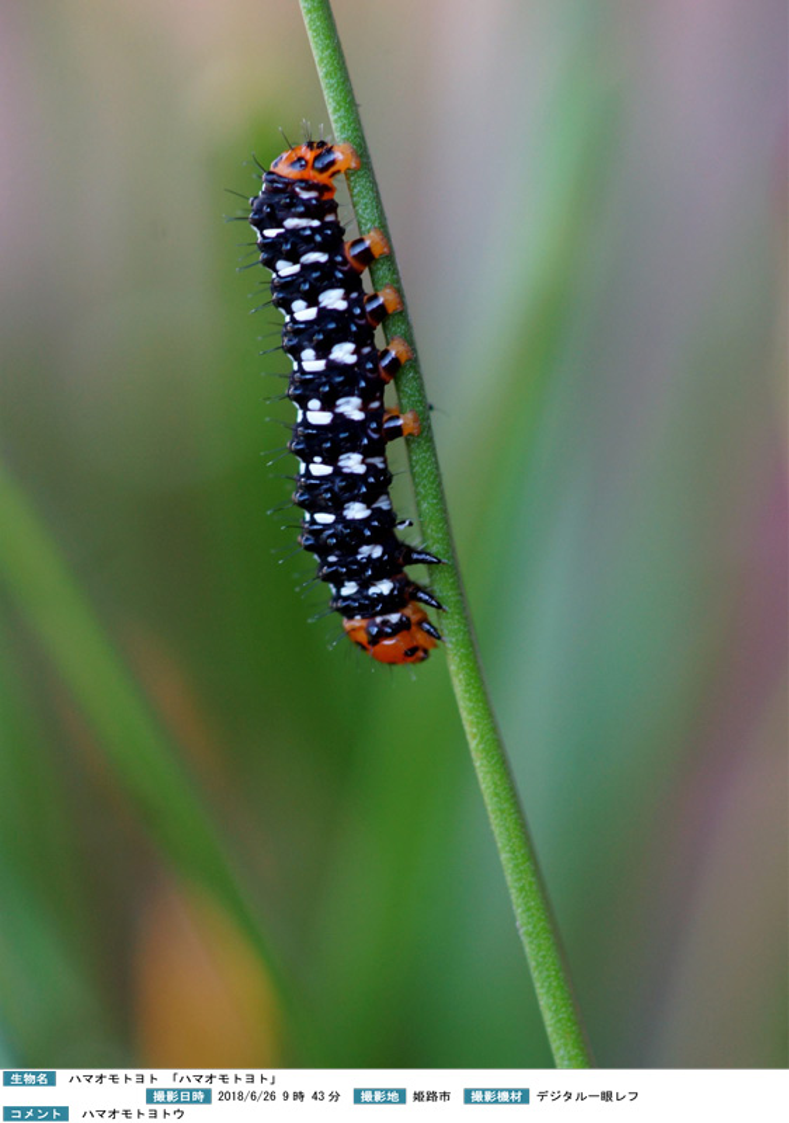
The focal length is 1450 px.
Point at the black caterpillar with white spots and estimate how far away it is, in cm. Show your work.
Location: (343, 402)
Endpoints: (301, 145), (393, 663)
Size in pixels = √((393 − 301)² + (663 − 145)²) = 526 px
Actual size ≈ 3.5 cm
Depth = focal length × actual size ÷ size in pixels = 1450 × 3.5 ÷ 526 = 9.6 cm
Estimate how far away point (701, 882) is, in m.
0.126
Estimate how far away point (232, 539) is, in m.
0.120
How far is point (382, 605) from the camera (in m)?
0.101
